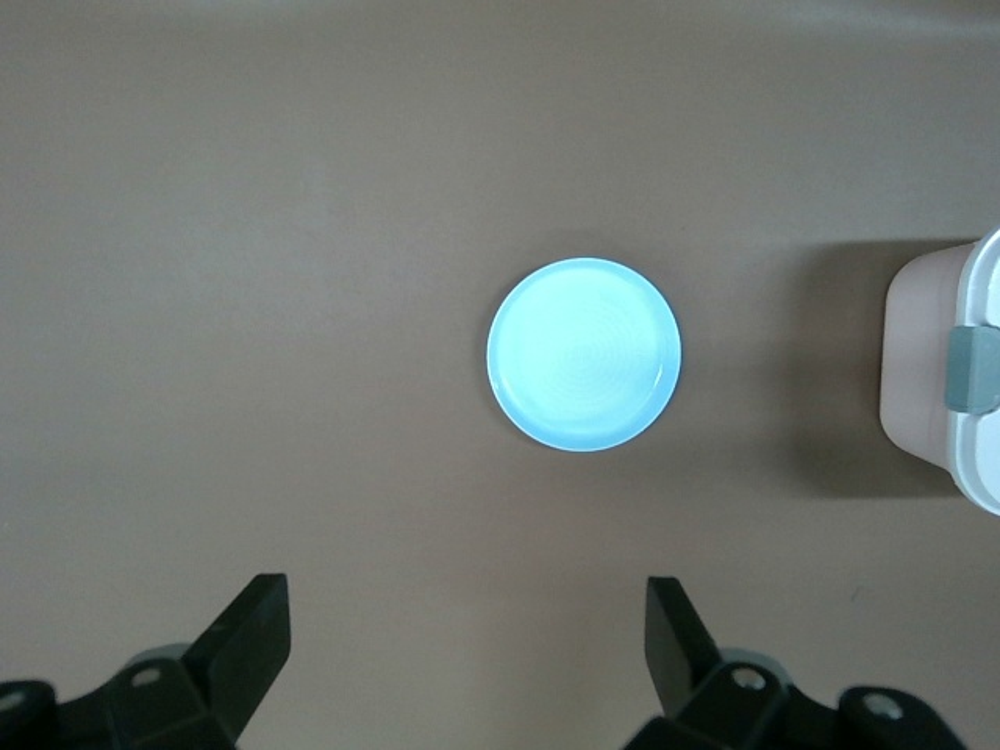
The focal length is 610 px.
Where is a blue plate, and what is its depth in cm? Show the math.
Pixel: (585, 336)
Edge pixels: (488, 354), (680, 354)
Span in the image = 680 − 488 = 192 px
Actual span ≈ 18.5 cm
Distance from the camera = focal length × actual span ÷ span in the image = 610 × 18.5 ÷ 192 = 58.8 cm
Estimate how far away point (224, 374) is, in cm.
59.9
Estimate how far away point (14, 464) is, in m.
0.609
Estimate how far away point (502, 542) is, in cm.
62.1
